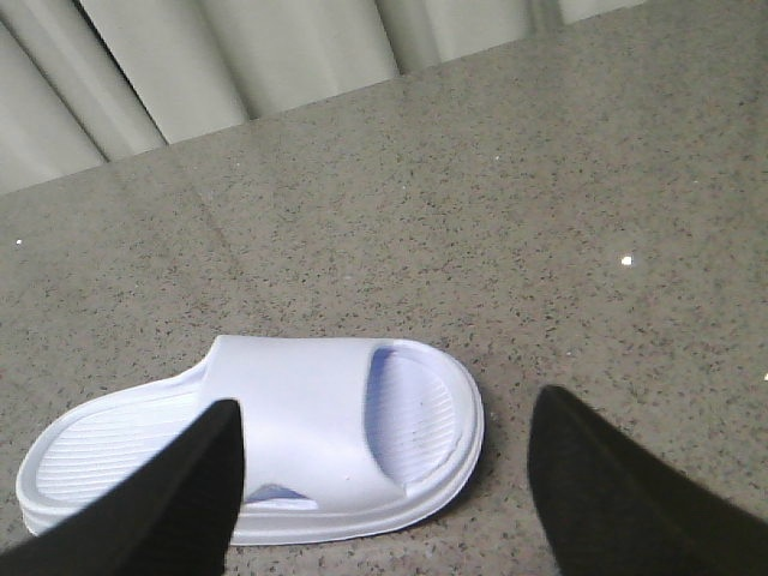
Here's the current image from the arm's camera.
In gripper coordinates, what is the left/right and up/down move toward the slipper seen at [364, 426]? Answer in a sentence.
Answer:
Shift 9mm left and 76mm down.
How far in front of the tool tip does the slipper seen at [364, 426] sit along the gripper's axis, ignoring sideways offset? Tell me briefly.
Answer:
Looks like 111mm.
